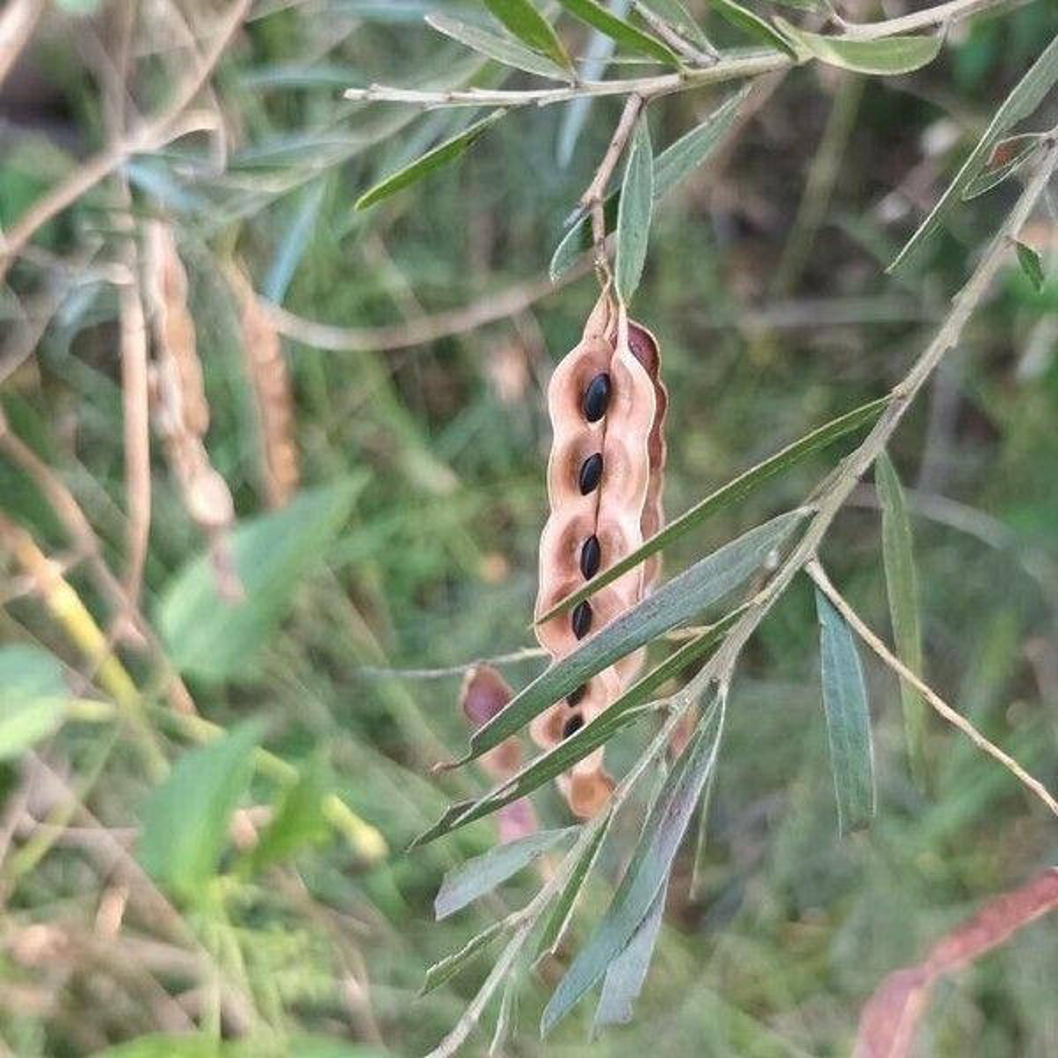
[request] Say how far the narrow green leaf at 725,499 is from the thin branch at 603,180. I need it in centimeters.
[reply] 4 cm.
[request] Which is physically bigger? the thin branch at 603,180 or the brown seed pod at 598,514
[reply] The brown seed pod.
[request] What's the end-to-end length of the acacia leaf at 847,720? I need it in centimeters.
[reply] 3 cm.
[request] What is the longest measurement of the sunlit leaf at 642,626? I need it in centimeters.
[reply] 5 cm.
